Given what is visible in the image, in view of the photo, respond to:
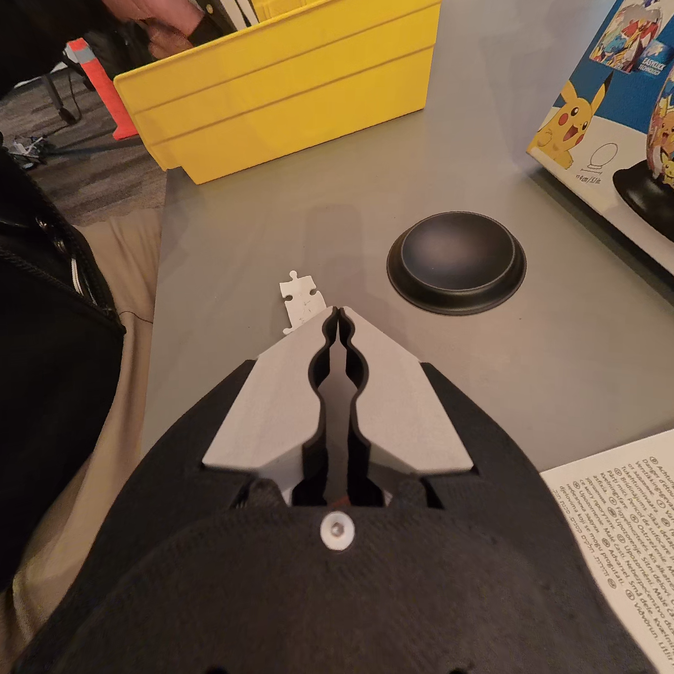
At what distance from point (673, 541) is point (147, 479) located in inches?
7.53

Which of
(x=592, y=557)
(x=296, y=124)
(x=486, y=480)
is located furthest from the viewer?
(x=296, y=124)

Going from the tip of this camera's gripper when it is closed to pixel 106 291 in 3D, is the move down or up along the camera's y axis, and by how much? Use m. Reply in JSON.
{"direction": "up", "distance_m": 0.025}

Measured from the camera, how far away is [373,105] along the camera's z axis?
0.938 feet

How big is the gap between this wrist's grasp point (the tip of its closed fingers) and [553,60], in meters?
0.386

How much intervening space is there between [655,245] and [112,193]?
7.893 feet

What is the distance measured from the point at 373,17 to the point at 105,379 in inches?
13.97

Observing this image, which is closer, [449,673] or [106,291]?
[449,673]

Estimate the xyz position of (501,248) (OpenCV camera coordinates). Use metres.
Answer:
(0.107, -0.058, 0.184)

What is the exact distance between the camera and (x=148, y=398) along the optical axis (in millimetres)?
197

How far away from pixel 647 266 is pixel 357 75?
0.902 ft

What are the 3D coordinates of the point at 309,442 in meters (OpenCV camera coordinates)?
(-0.007, 0.026, 0.069)

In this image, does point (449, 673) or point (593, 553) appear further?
point (593, 553)

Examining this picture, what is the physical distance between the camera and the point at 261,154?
0.302 m

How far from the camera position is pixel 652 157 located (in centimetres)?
15.2

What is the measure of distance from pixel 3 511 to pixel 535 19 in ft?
2.226

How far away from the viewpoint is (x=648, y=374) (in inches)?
5.67

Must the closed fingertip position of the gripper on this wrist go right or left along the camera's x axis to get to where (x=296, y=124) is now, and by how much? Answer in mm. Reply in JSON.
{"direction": "left", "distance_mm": 41}

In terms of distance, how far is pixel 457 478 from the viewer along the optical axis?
62 millimetres

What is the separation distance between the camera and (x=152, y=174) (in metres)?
1.780

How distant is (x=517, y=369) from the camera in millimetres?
159

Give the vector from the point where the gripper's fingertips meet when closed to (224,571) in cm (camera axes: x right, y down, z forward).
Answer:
(-1.8, 5.2, -10.8)

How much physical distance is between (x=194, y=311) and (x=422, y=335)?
178 mm

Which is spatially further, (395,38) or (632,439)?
(395,38)

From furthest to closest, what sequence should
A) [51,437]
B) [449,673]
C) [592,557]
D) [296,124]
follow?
[296,124], [51,437], [592,557], [449,673]

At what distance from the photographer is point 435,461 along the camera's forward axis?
0.065 meters

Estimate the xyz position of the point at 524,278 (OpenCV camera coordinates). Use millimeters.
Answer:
(122, -38, 184)
